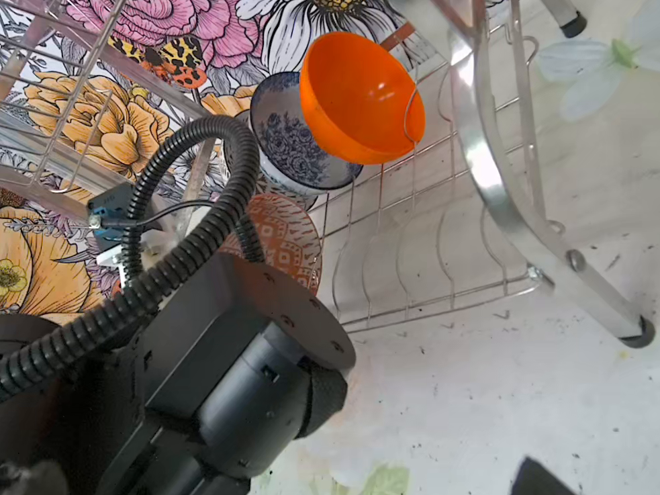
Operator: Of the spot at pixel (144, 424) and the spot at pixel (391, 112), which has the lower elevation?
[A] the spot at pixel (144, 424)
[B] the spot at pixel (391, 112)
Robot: B
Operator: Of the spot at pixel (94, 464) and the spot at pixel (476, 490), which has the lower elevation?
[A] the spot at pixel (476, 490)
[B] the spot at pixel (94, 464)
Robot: A
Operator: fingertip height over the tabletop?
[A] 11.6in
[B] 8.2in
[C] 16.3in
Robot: B
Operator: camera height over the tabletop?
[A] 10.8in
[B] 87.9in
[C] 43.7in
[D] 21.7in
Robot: A
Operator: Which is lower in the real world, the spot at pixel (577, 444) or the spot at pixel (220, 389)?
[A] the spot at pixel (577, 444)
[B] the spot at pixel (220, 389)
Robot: A
